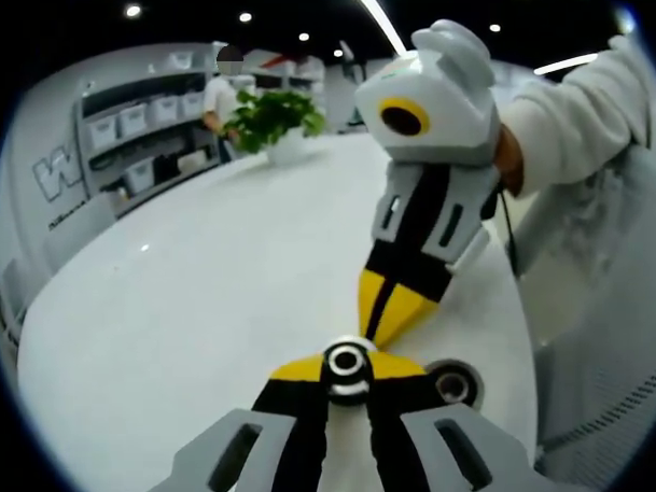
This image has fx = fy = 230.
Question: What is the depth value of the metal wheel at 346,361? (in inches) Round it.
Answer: 5 inches

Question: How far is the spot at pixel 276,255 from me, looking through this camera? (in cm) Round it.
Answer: 26 centimetres

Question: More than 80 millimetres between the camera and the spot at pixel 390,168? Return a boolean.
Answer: true

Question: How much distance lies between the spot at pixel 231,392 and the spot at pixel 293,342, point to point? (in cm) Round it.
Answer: 6 centimetres

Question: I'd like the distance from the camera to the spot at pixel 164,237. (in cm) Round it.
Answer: 38 centimetres

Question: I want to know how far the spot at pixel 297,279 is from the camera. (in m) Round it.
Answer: 0.22 metres

